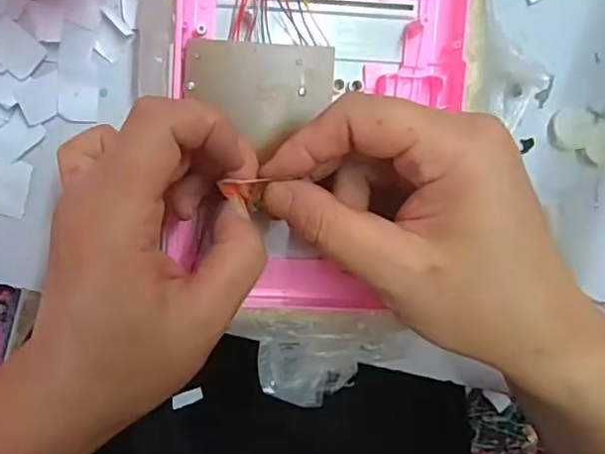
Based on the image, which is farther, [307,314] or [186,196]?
[307,314]

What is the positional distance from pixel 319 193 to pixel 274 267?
0.077 metres

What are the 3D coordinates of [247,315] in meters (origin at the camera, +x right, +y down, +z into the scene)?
(-0.028, 0.042, 0.274)

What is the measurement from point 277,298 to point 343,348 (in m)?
0.041

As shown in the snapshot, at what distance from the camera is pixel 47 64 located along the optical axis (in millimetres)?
265

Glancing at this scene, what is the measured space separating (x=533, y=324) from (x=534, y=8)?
0.193m

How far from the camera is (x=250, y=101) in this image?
257 millimetres

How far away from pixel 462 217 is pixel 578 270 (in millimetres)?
190

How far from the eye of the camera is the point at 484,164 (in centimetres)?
18.8

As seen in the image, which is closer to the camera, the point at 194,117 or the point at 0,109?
the point at 194,117

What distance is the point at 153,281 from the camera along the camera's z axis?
187mm

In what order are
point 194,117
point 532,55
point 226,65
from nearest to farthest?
point 194,117 < point 226,65 < point 532,55

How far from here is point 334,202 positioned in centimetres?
21.2

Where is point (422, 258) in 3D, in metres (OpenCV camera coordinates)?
(0.038, 0.010, 0.195)

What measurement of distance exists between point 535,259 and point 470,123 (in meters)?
0.049

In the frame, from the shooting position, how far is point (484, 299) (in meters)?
0.196

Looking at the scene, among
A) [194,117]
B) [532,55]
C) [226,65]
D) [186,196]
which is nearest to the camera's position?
[194,117]

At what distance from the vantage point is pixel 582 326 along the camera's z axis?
0.208m

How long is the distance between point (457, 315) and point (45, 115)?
21.3cm

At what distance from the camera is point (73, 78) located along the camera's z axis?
0.885 ft

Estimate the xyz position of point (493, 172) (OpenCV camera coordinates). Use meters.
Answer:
(0.059, -0.018, 0.190)

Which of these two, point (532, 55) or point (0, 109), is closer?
point (0, 109)

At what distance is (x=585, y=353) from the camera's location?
0.209 metres
